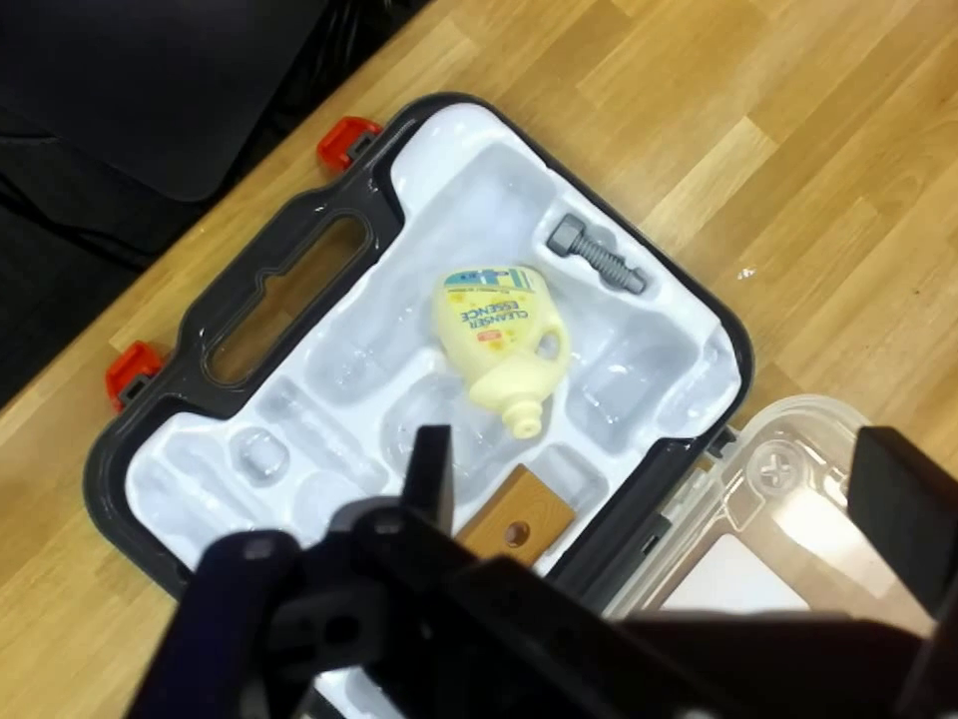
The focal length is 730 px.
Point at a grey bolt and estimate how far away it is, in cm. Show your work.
Position in the image: (596, 256)
Edge pixels: (556, 227), (642, 292)
Apparent span = sqrt((642 - 556)^2 + (292 - 227)^2) = 108 px
True span: about 5.5 cm
Depth = focal length * true span / apparent span = 730 * 5.5 / 108 = 37.2 cm
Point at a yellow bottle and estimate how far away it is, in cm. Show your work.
Position in the image: (503, 344)
Edge pixels: (471, 269), (542, 423)
Apparent span = sqrt((542 - 471)^2 + (423 - 269)^2) = 170 px
True span: about 8.1 cm
Depth = focal length * true span / apparent span = 730 * 8.1 / 170 = 34.8 cm
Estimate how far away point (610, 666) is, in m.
0.077
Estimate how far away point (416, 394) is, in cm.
35.4
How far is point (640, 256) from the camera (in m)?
0.368
